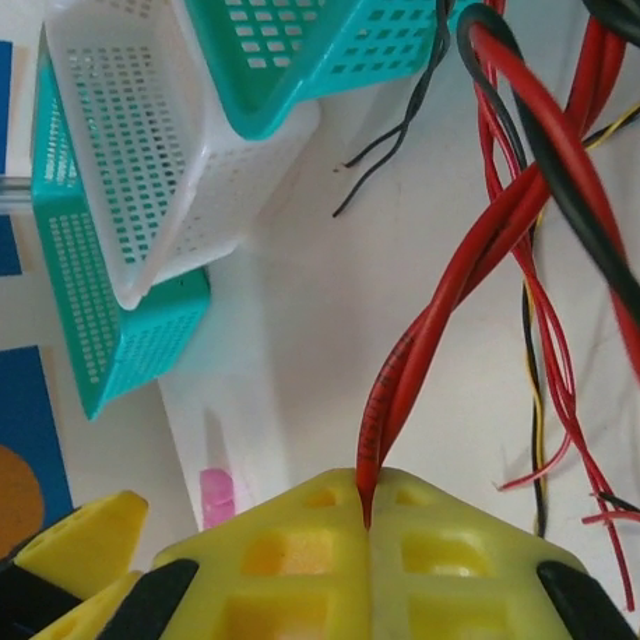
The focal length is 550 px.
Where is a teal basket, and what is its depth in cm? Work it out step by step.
Pixel: (287, 38)
Edge pixels: (203, 54), (428, 54)
Apparent span = 428 - 203 = 225 px
Real span ≈ 11.5 cm
Distance from the camera = focal length × real span / apparent span = 550 × 11.5 / 225 = 28.1 cm
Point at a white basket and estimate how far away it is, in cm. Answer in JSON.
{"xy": [122, 10], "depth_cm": 55.6}
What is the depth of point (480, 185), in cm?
28.6
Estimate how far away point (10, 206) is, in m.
0.796
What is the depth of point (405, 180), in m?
0.328
